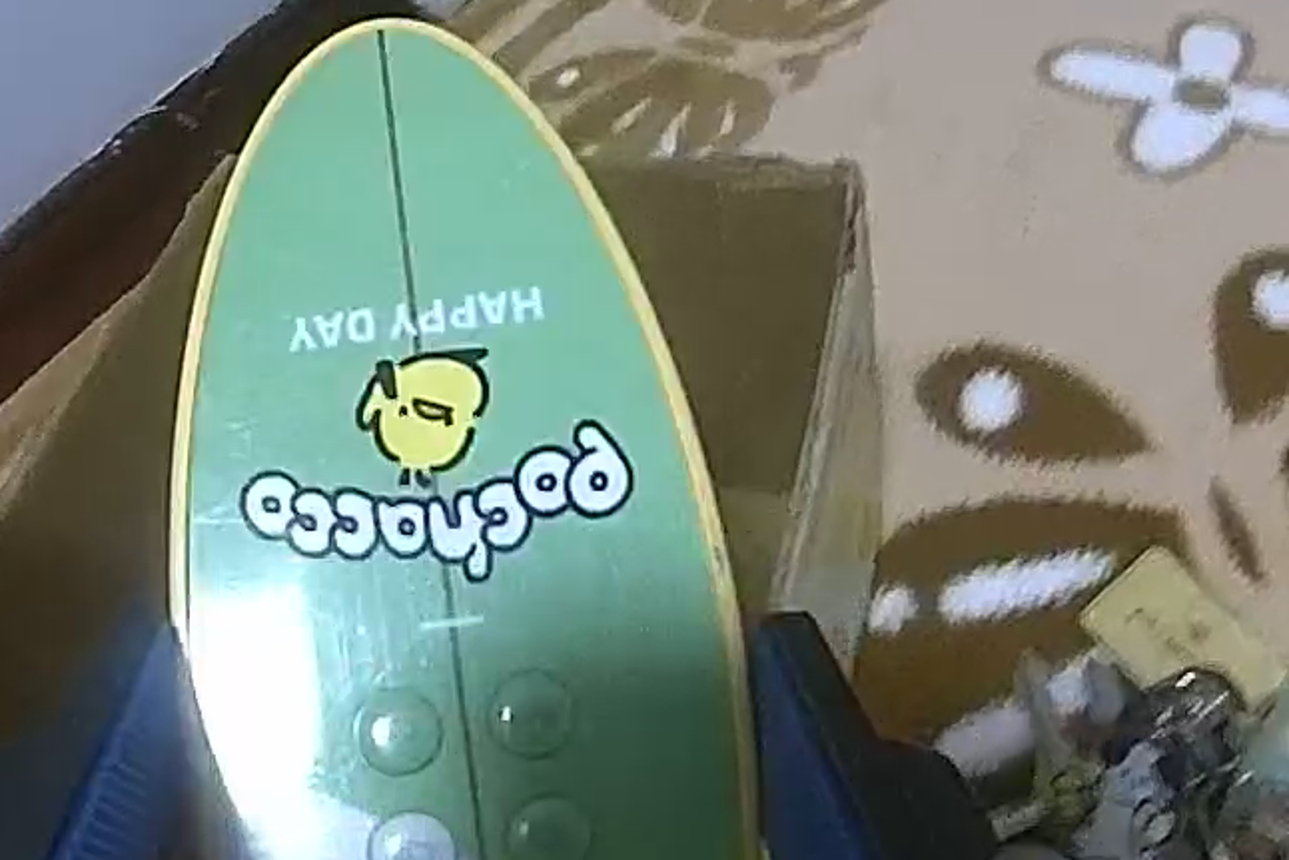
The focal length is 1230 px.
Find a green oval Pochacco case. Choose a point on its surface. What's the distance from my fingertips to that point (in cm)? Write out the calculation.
Where the fingertips would meet: pixel (476, 662), depth: about 12.9 cm
Green oval Pochacco case: pixel (459, 623), depth: about 11.7 cm
Forward = object depth - fingertip depth = 11.7 - 12.9 = -1.2 cm
Right of the fingertips: about -0.2 cm
Down from the fingertips: about -0.7 cm
Straight-line distance = sqrt(forward^2 + right^2 + down^2) = sqrt((-1.2)^2 + (-0.2)^2 + (-0.7)^2) = 1.4 cm
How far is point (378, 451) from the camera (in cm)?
12.4
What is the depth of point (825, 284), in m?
0.205
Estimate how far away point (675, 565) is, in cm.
11.7
